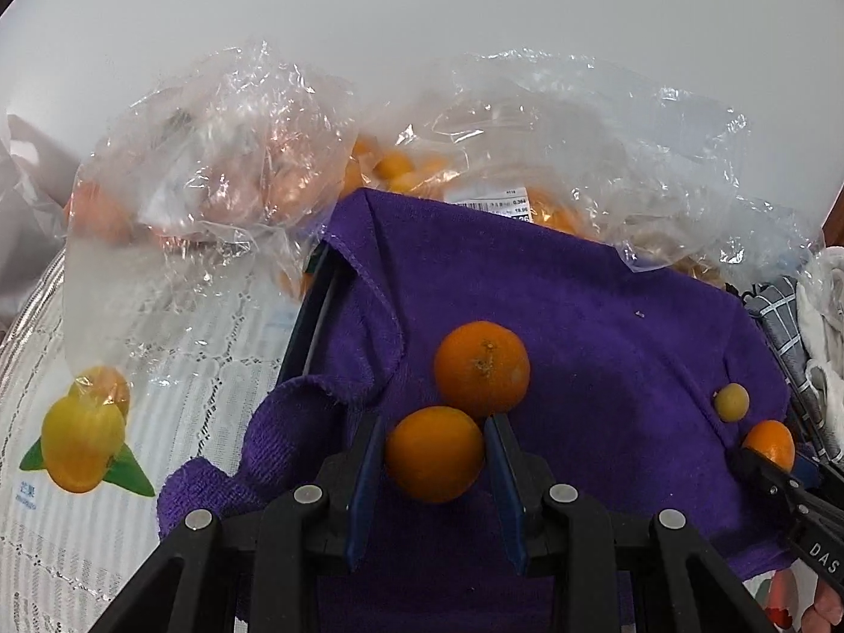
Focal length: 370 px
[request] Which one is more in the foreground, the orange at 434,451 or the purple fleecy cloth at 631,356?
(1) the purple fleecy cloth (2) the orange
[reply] (2)
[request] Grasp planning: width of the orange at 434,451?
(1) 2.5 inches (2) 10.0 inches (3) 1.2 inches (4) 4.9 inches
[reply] (3)
